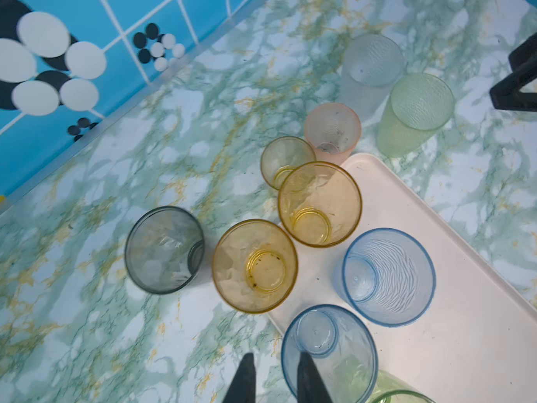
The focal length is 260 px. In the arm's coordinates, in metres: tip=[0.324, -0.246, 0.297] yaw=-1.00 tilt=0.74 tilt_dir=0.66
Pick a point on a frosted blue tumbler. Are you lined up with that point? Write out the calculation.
Frosted blue tumbler: pixel (326, 332)
Where the gripper would land if it went straight down: (287, 313)
Offset right in the image ≈ 0.040 m
Offset up in the image ≈ -0.009 m
Image right, in the arm's axes = (cos(yaw), sin(yaw)) = (cos(-1.00), sin(-1.00)) = (0.540, -0.841)
Image up, in the arm's axes = (-sin(yaw), cos(yaw)) = (0.841, 0.540)
Move = offset right × image right + offset up × image up = 0.040 × (0.540, -0.841) + (-0.009) × (0.841, 0.540) = (0.014, -0.038) m
New position = tip + move = (0.324, -0.246) + (0.014, -0.038) = (0.338, -0.284) m
Distance to move = √(0.014² + (-0.038)²) = 0.040 m
Lined up (within 0.02 m)? 0.040 ≥ 0.02, so no
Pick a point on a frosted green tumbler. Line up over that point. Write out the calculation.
Frosted green tumbler: pixel (420, 105)
Where the gripper would land if it went straight down: (287, 313)
Offset right in the image ≈ 0.169 m
Offset up in the image ≈ 0.233 m
Image right, in the arm's axes = (cos(yaw), sin(yaw)) = (cos(-1.00), sin(-1.00)) = (0.540, -0.841)
Image up, in the arm's axes = (-sin(yaw), cos(yaw)) = (0.841, 0.540)
Move = offset right × image right + offset up × image up = 0.169 × (0.540, -0.841) + 0.233 × (0.841, 0.540) = (0.287, -0.016) m
New position = tip + move = (0.324, -0.246) + (0.287, -0.016) = (0.611, -0.262) m
Distance to move = √(0.287² + (-0.016)²) = 0.287 m
Lined up to begin with (within 0.02 m)? 0.287 ≥ 0.02, so no
